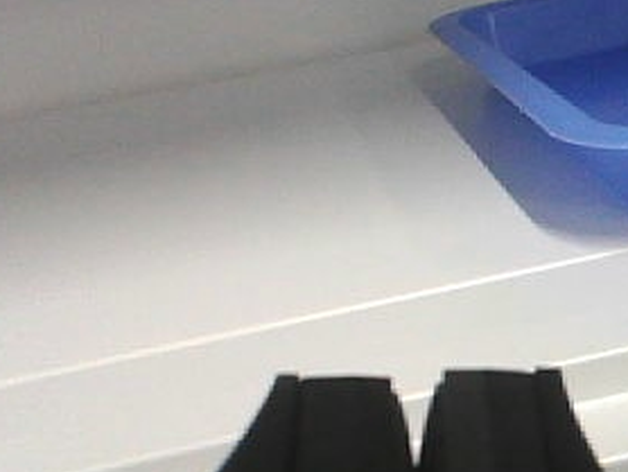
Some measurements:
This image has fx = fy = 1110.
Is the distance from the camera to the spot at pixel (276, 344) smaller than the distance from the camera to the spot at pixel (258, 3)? Yes.
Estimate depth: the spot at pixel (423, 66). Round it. 56 cm.
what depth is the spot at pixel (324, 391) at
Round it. 11 cm.
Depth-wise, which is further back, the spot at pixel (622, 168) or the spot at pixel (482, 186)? The spot at pixel (482, 186).
